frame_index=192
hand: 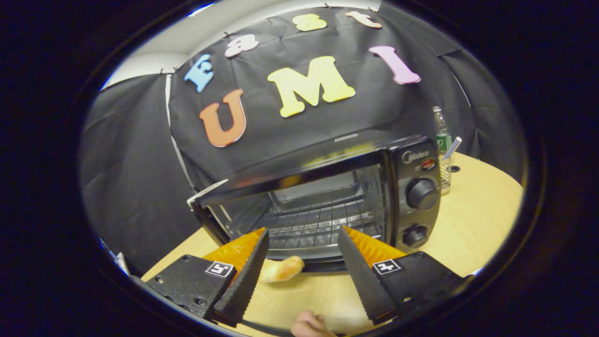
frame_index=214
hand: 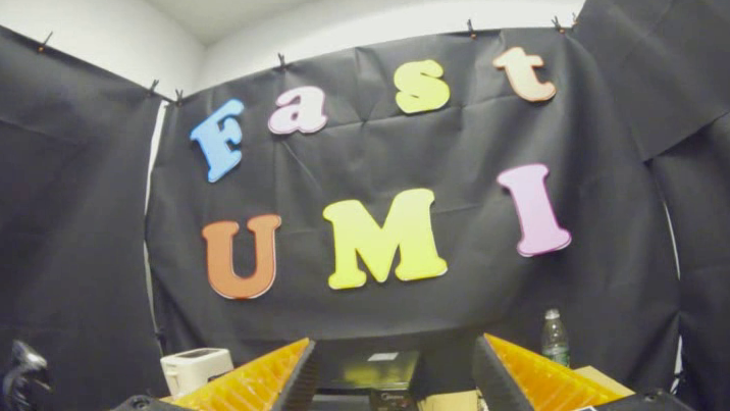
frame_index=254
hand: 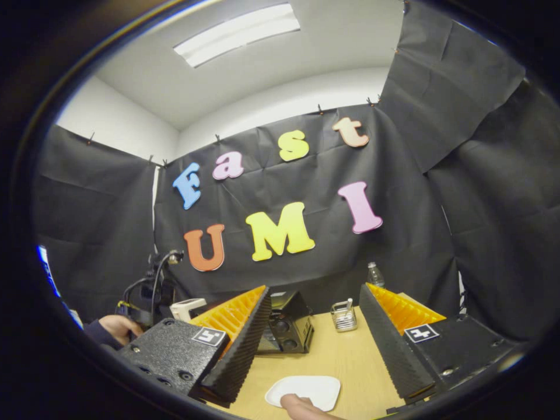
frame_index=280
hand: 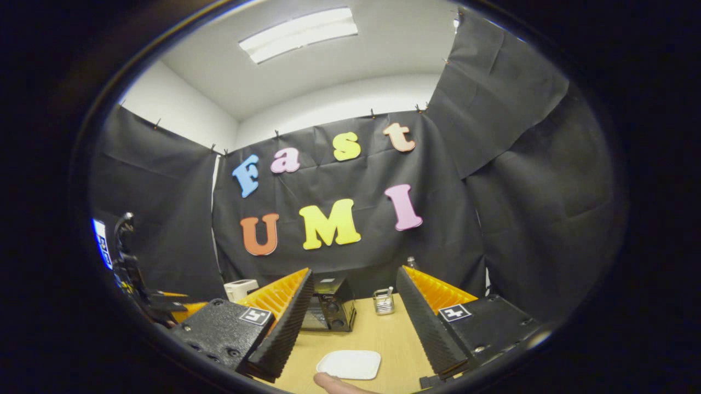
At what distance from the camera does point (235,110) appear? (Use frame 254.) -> 2214 mm
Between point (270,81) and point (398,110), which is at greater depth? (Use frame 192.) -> point (270,81)
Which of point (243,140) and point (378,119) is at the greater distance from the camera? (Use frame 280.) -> point (243,140)
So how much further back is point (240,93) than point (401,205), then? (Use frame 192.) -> 522 mm
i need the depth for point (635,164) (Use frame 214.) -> 792 mm
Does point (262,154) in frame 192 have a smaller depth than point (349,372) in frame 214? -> no
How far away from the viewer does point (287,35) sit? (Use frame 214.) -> 2119 mm
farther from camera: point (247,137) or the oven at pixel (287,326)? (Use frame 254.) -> point (247,137)
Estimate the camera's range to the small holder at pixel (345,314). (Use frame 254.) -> 496 mm
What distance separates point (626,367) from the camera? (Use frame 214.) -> 605 mm
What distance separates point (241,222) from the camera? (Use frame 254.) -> 1127 mm
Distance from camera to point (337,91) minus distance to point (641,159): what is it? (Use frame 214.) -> 472 mm
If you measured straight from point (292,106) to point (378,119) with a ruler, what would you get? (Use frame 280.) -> 1581 mm
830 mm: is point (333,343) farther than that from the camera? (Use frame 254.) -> no
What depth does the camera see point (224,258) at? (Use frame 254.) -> 1063 mm
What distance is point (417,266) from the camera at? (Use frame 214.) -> 933 mm
